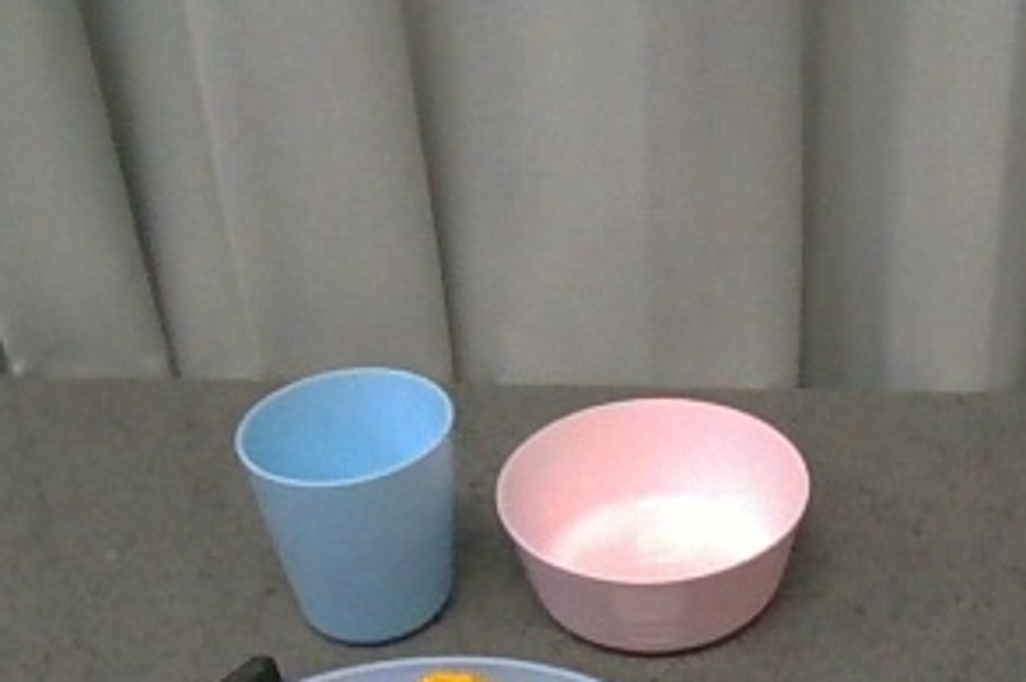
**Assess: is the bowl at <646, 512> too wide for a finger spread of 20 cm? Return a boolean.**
false

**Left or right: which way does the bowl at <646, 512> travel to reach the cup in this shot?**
left

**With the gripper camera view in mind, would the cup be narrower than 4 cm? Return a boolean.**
false

